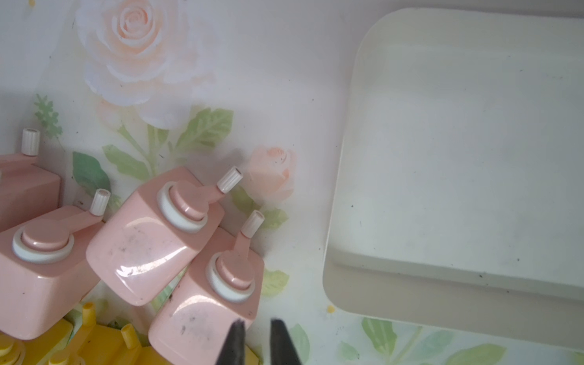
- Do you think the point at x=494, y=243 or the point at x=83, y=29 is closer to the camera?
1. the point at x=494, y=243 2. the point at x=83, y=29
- 2.
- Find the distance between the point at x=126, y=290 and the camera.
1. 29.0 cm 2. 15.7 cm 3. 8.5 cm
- 2.
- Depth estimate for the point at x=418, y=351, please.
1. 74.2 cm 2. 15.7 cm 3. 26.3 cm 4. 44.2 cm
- 3.
